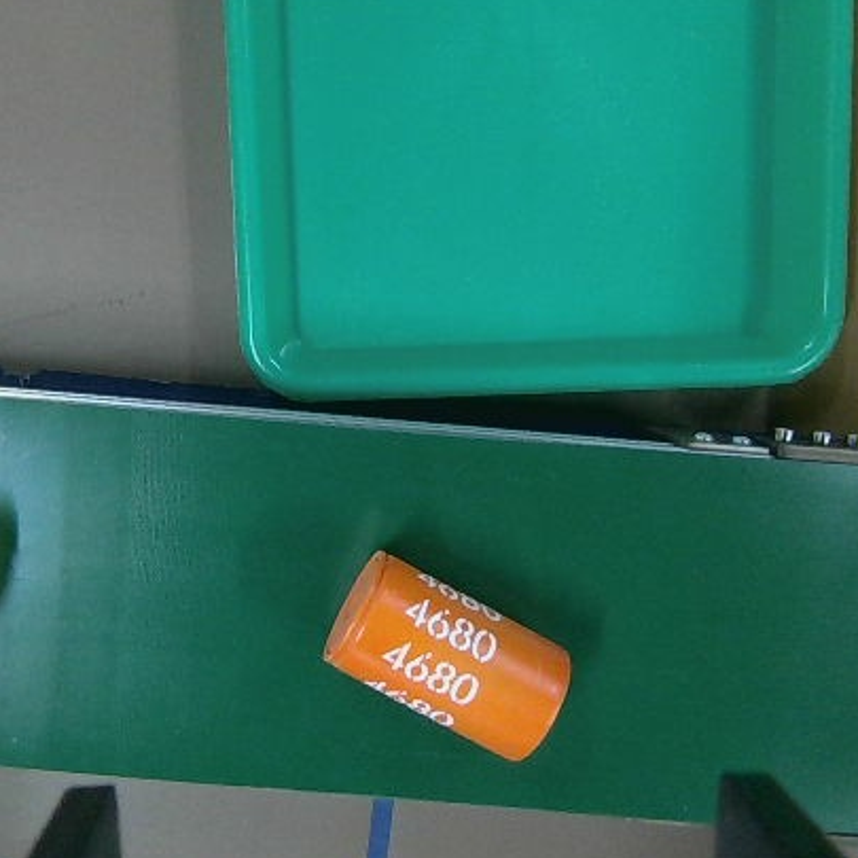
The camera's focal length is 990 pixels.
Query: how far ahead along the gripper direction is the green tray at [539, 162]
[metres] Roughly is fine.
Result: 0.28
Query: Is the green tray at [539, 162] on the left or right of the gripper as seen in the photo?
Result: right
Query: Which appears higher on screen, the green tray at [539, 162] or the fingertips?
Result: the green tray at [539, 162]
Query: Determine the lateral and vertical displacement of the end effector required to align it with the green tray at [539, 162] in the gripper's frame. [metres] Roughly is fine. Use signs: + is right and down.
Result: 0.07, -0.15
